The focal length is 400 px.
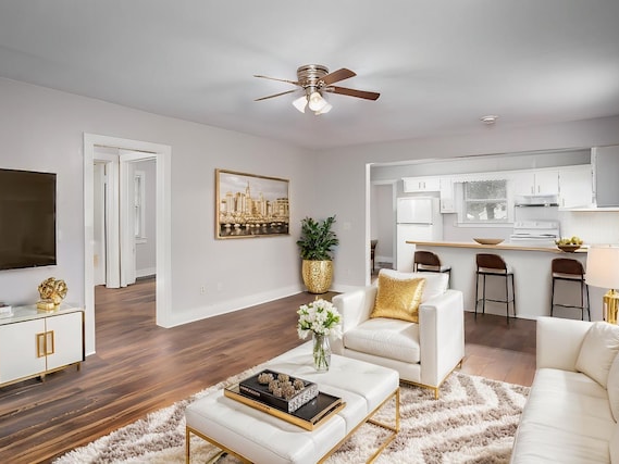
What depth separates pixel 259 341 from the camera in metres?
4.27

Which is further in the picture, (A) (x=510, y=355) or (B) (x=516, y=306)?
(B) (x=516, y=306)

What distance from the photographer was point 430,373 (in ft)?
9.66

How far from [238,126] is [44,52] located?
8.70 ft

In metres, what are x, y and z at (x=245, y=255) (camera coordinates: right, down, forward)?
(-0.94, 0.35, 5.89)

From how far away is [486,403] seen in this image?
287cm

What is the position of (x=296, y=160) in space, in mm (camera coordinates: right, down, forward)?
(-225, -1217, 6832)

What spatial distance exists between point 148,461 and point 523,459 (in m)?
1.83

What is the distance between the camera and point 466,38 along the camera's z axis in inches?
106

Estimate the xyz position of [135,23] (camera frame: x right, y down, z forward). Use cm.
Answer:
(-106, -127, 242)

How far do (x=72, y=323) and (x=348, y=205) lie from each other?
4610mm

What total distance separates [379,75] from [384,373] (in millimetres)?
2339

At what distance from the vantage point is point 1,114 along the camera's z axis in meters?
3.33

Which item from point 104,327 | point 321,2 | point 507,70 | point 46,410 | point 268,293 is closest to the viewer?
point 321,2

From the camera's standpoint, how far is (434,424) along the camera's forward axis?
2.59 m

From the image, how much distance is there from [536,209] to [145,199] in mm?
7892

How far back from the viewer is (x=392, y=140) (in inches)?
248

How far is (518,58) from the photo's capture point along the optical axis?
3047 mm

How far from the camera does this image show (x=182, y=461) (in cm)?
216

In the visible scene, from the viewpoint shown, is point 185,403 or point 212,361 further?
point 212,361

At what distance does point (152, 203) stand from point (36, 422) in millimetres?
6512

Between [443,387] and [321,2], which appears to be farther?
[443,387]

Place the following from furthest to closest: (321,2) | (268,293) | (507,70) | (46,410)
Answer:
(268,293), (507,70), (46,410), (321,2)
